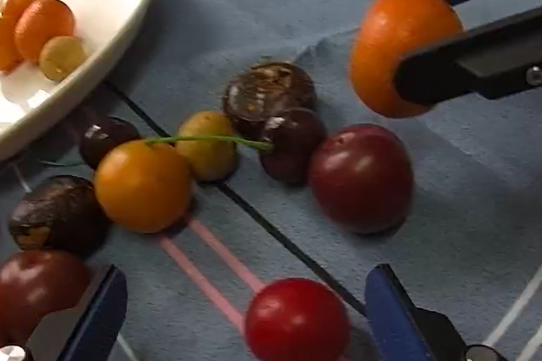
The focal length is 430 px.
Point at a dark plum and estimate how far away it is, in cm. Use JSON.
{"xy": [359, 177], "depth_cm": 13.6}
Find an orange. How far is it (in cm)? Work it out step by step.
Position in the image: (143, 184)
Opposite edges: (94, 187), (192, 187)
Size in the image = 192 - 94 = 98 px
True size ≈ 3.8 cm
Distance = focal length * true size / size in the image = 430 * 3.8 / 98 = 16.7 cm
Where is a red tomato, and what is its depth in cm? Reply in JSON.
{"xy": [296, 334], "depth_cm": 11.4}
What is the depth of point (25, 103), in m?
0.237
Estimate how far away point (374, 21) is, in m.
0.121
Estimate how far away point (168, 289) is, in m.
0.157
